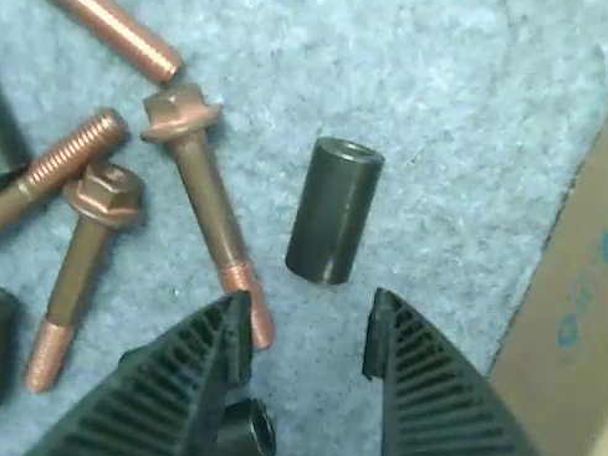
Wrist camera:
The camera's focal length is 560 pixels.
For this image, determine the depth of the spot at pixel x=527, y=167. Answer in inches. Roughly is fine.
6
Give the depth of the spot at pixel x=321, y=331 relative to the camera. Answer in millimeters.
165
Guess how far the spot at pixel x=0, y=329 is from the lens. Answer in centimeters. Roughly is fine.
16
